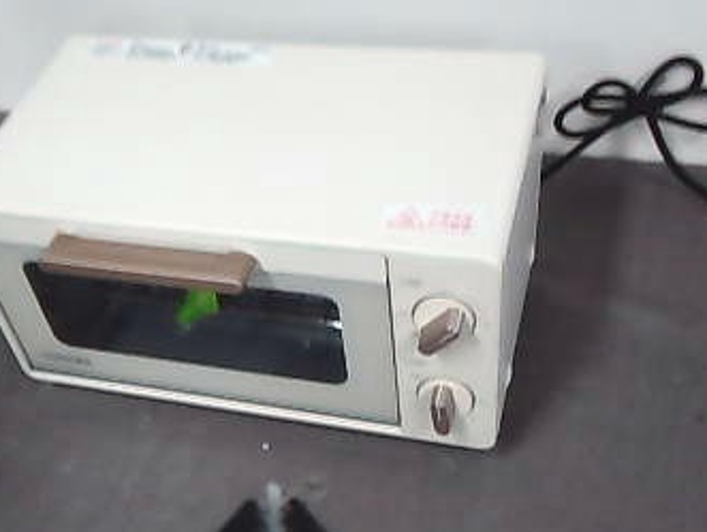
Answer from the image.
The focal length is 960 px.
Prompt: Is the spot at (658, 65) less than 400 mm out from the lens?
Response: no

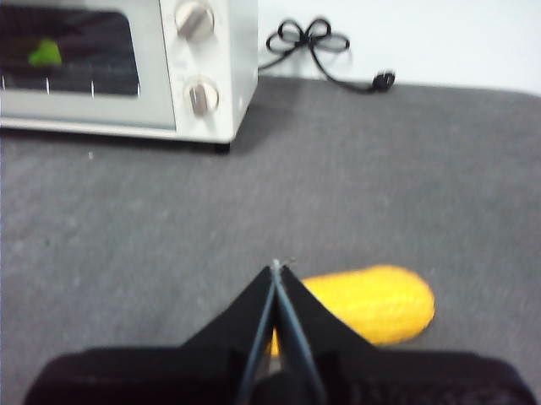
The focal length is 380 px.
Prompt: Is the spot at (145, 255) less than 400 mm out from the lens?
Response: yes

